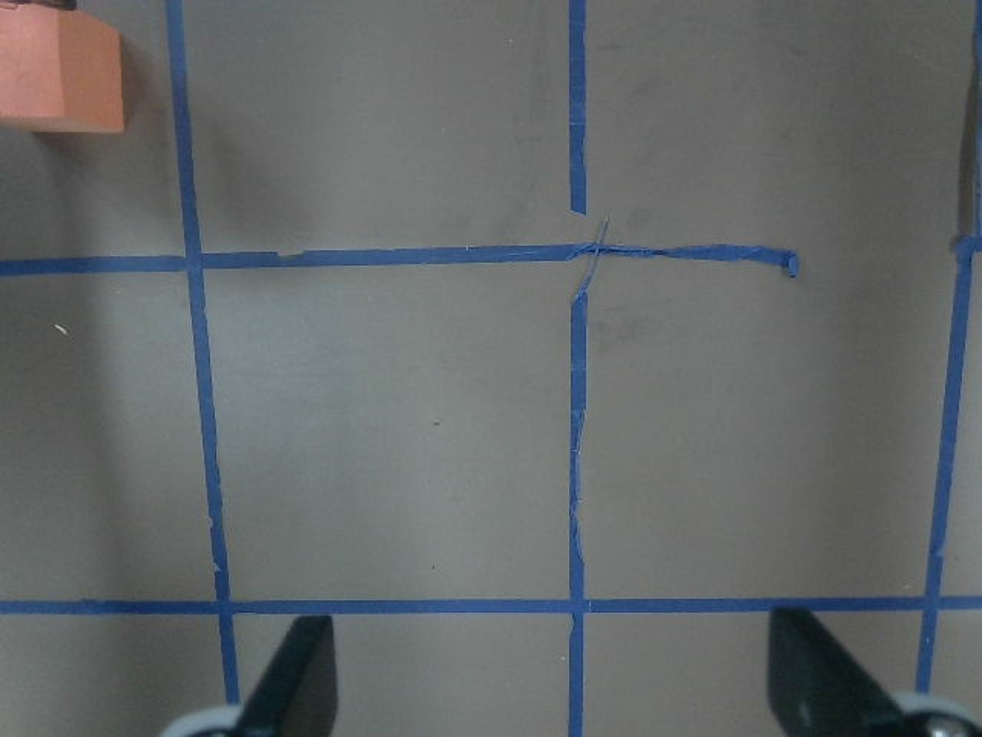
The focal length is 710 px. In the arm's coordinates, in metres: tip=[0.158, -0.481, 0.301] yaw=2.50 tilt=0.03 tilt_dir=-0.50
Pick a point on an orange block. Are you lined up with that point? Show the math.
Orange block: pixel (59, 54)
Going straight down, the gripper lands at: (530, 407)
Offset right in the picture ≈ -0.250 m
Offset up in the picture ≈ 0.208 m
Picture right, in the arm's axes = (cos(yaw), sin(yaw)) = (cos(2.50), sin(2.50)) = (-0.801, 0.598)
Picture up, in the arm's axes = (-sin(yaw), cos(yaw)) = (-0.598, -0.801)
Move = offset right · picture right + offset up · picture up = -0.250 · (-0.801, 0.598) + 0.208 · (-0.598, -0.801) = (0.076, -0.316) m
New position = tip + move = (0.158, -0.481) + (0.076, -0.316) = (0.234, -0.797) m
Distance to move = √(0.076² + (-0.316)²) = 0.325 m
Lined up (within 0.02 m)? 0.325 ≥ 0.02, so no
